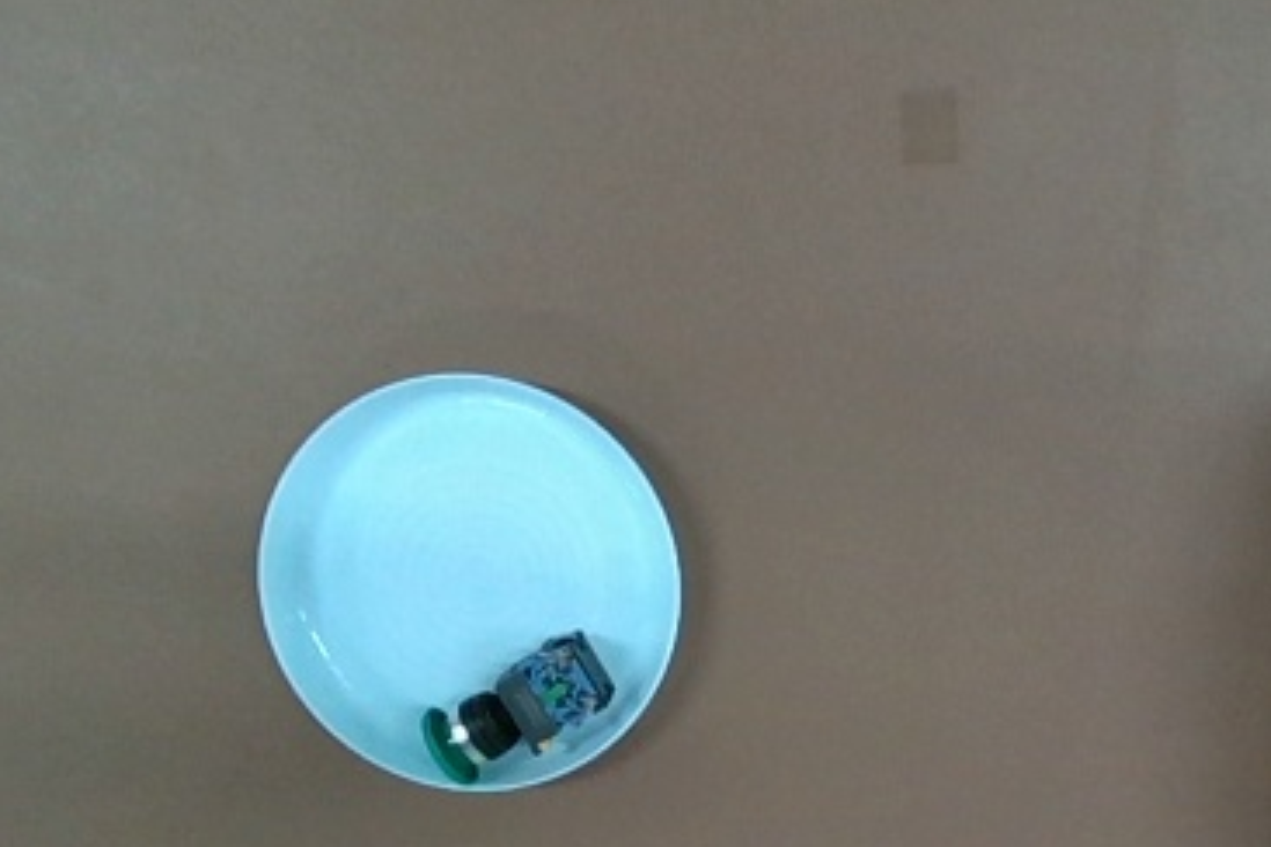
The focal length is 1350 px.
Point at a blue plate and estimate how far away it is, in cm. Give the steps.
Location: (404, 546)
Edge pixels: (258, 583), (682, 583)
Span in pixels = 682 − 258 = 424 px
Real span ≈ 18.6 cm
Depth = focal length × real span / span in pixels = 1350 × 18.6 / 424 = 59.2 cm
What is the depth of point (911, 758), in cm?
61.3
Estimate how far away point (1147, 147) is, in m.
0.561
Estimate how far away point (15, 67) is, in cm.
56.7
